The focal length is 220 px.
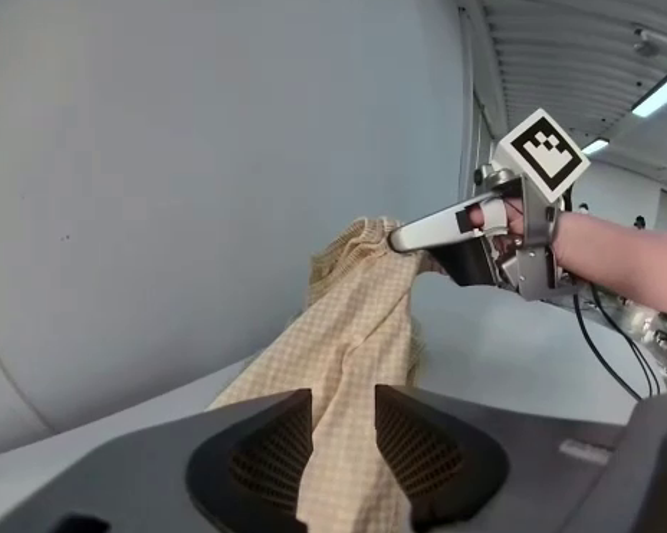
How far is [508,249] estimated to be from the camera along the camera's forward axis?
6.68 inches

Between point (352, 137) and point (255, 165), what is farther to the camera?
point (352, 137)

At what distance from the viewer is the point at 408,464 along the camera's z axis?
0.209ft

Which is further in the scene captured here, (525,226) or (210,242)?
(210,242)

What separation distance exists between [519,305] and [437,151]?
805 millimetres

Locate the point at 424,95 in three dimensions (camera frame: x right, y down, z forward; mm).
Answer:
(351, -679, 705)

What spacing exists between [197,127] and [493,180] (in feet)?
1.142

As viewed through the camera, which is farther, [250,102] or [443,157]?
[443,157]

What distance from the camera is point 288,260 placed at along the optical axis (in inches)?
15.76

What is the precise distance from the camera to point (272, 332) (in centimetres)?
39.9

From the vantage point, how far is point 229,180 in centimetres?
29.2

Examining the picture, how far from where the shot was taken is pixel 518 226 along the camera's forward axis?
15.5 centimetres

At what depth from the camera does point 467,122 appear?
3.917 feet

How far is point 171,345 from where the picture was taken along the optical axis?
0.265 m

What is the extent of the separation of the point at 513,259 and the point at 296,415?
20.8 cm

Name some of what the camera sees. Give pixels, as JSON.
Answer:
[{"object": "pants", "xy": [360, 351]}]

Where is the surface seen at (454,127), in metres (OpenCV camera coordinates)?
(0.697, -0.826, 1.065)

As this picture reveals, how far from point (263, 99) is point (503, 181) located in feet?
1.146
